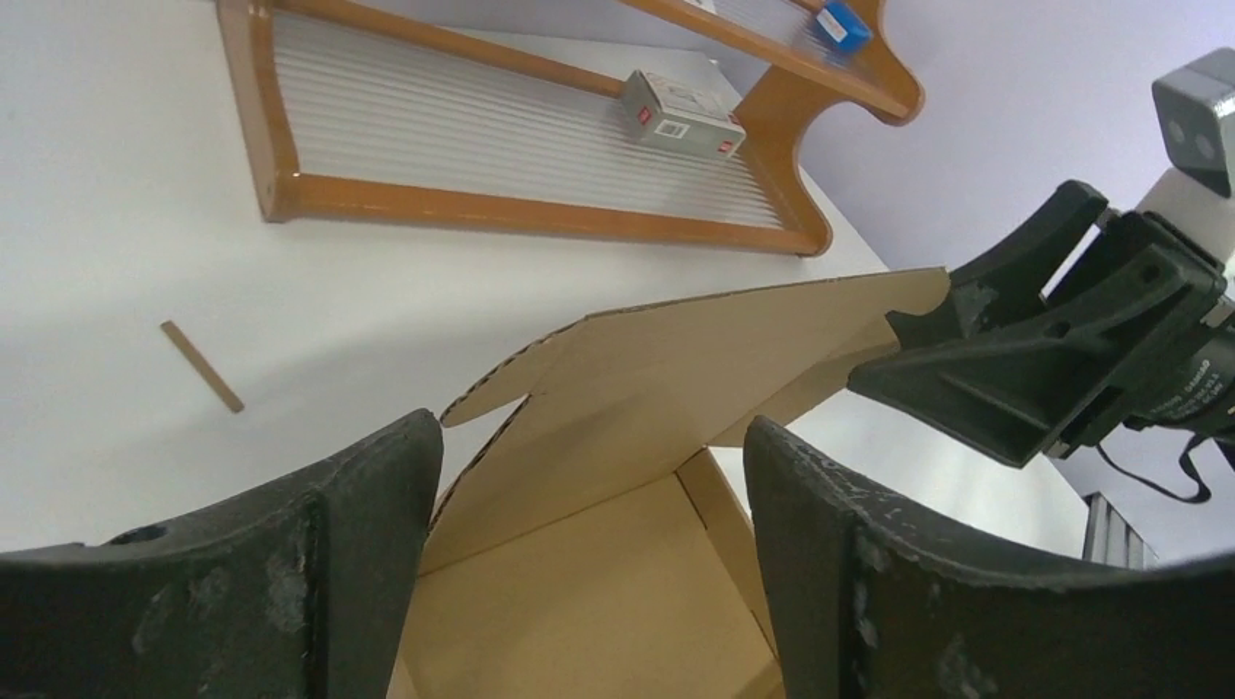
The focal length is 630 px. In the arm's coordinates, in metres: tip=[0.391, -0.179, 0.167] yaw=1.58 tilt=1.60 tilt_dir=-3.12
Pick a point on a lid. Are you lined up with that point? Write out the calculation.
Lid: at (699, 363)
Spot straight below the gripper: (399, 617)
Gap right in the picture ≈ 0.040 m
Gap up in the picture ≈ 0.043 m
Picture right, in the arm's axes = (cos(yaw), sin(yaw)) = (cos(1.58), sin(1.58)) = (-0.009, 1.000)
Picture up, in the arm's axes = (-sin(yaw), cos(yaw)) = (-1.000, -0.009)
Move = gap right × picture right + gap up × picture up = 0.040 × (-0.009, 1.000) + 0.043 × (-1.000, -0.009) = (-0.043, 0.040) m
Target = tip + move = (0.391, -0.179) + (-0.043, 0.040) = (0.348, -0.139) m
Distance to move = √((-0.043)² + 0.040²) = 0.059 m
Lined up (within 0.02 m)? 0.059 ≥ 0.02, so no
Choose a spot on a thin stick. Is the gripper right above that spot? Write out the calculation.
Thin stick: at (201, 366)
Spot straight below the gripper: (399, 617)
Gap right in the picture ≈ -0.105 m
Gap up in the picture ≈ 0.082 m
Picture right, in the arm's axes = (cos(yaw), sin(yaw)) = (cos(1.58), sin(1.58)) = (-0.009, 1.000)
Picture up, in the arm's axes = (-sin(yaw), cos(yaw)) = (-1.000, -0.009)
Move = gap right × picture right + gap up × picture up = -0.105 × (-0.009, 1.000) + 0.082 × (-1.000, -0.009) = (-0.081, -0.106) m
Target = tip + move = (0.391, -0.179) + (-0.081, -0.106) = (0.310, -0.285) m
Distance to move = √((-0.081)² + (-0.106)²) = 0.133 m
Lined up (within 0.02 m)? 0.133 ≥ 0.02, so no
